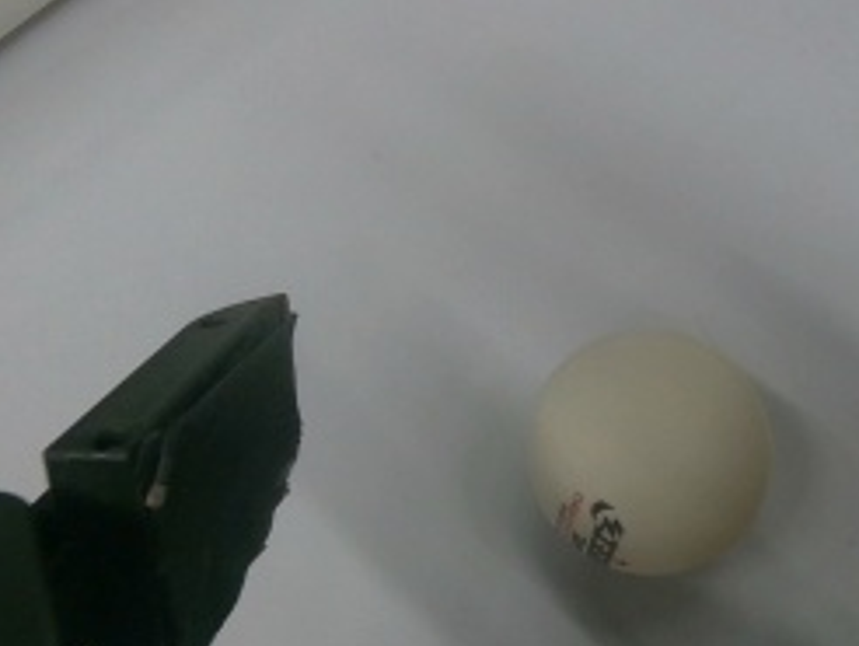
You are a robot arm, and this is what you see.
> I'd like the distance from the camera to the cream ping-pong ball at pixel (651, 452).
Roughly 4.4 in from the viewpoint.
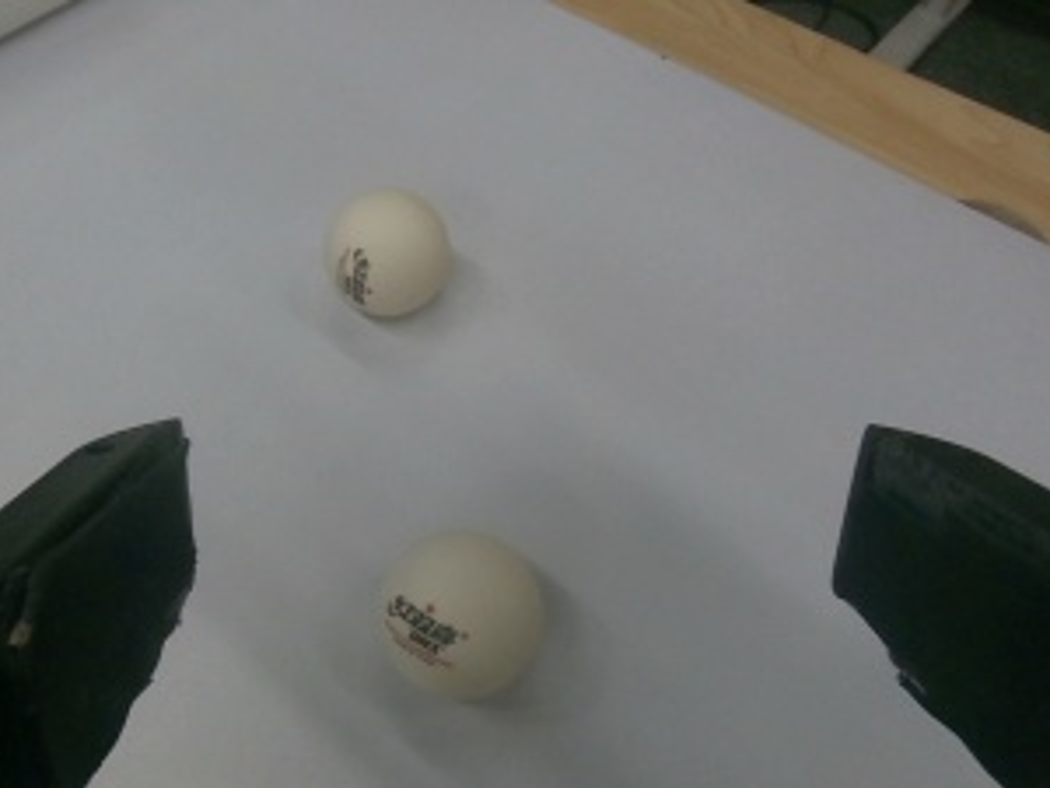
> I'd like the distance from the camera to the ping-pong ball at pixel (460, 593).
Roughly 6.8 in from the viewpoint.
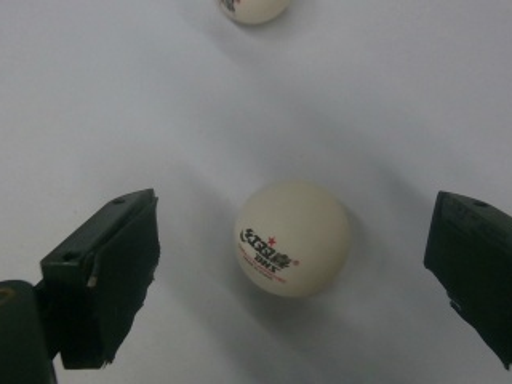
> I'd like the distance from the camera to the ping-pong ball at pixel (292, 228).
Roughly 4.2 in from the viewpoint.
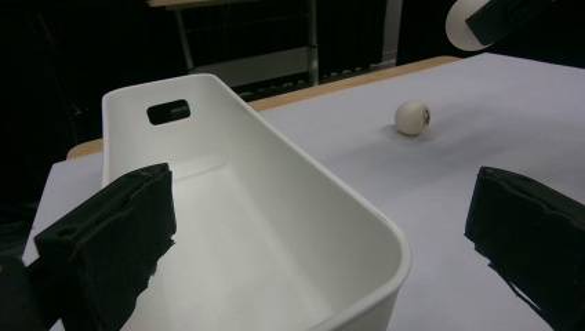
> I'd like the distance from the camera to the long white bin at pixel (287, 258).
Roughly 8.3 in from the viewpoint.
